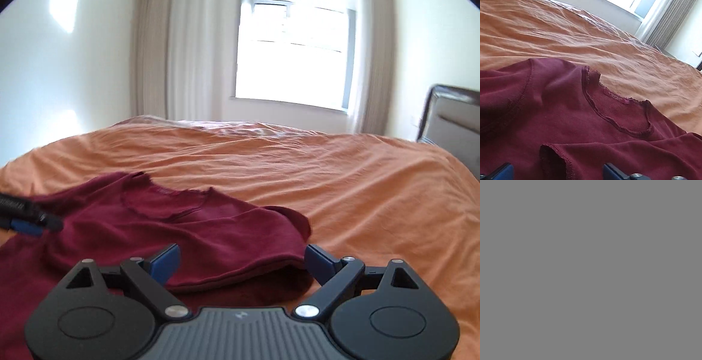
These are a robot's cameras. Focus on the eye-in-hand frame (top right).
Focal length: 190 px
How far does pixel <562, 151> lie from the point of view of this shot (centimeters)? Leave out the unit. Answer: 17.9
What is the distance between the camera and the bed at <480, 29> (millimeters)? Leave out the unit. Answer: 328
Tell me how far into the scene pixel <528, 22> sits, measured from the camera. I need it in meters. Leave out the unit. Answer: 0.419
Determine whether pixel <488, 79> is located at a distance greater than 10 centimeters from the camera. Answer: yes
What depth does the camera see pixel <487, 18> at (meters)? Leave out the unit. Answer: 0.353
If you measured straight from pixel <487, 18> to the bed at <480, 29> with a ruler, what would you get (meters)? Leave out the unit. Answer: 0.041
